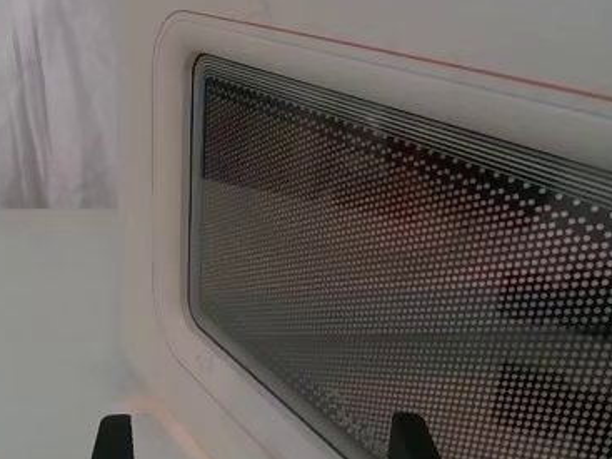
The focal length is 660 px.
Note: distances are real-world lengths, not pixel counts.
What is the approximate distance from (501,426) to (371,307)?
0.049 metres

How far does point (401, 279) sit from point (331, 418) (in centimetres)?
6.6

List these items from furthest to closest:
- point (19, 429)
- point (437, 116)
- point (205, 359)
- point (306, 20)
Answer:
point (19, 429) → point (205, 359) → point (306, 20) → point (437, 116)

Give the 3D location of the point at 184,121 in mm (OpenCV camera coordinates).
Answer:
(-50, -45, 267)

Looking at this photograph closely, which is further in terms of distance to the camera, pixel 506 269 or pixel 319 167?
pixel 319 167

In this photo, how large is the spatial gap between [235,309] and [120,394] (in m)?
0.141

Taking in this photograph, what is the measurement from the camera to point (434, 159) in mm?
183

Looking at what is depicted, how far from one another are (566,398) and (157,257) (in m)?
0.194

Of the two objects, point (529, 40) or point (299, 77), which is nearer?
point (529, 40)

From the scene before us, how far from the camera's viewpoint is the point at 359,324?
21.6 centimetres

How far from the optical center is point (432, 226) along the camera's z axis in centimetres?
18.8

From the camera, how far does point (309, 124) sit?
8.30 inches

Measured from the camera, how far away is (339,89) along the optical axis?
0.631ft

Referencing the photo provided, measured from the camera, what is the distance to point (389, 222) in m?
0.197

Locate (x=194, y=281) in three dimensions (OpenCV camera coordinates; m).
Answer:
(-0.051, 0.023, 0.296)

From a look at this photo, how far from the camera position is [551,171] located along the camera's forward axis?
167 millimetres

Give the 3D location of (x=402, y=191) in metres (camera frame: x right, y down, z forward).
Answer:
(0.027, -0.011, 0.191)

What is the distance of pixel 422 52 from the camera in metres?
0.174

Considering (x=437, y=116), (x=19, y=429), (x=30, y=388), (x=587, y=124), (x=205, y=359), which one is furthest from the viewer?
(x=30, y=388)

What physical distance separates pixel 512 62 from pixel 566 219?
4.0cm

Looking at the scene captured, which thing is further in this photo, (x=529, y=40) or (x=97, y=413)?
(x=97, y=413)

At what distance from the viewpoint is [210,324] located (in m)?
0.291

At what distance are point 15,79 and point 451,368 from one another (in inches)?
22.32
